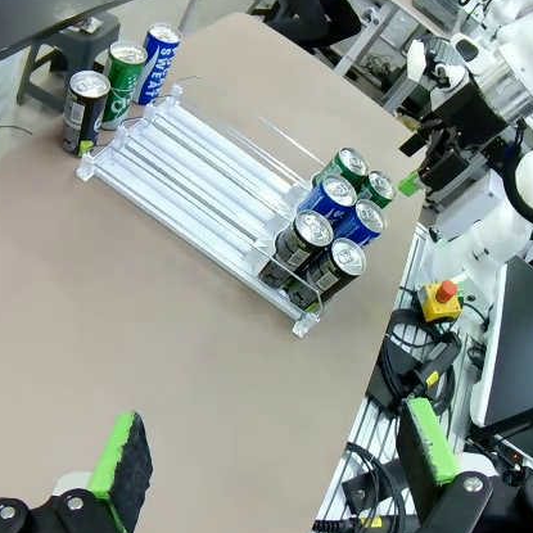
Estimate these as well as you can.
The estimated width of the Pepsi can at column 333, row 197 is 0.052m.
Between the can rack at column 181, row 165 and the Pepsi can at column 333, row 197, the one lying at greater depth is the can rack.
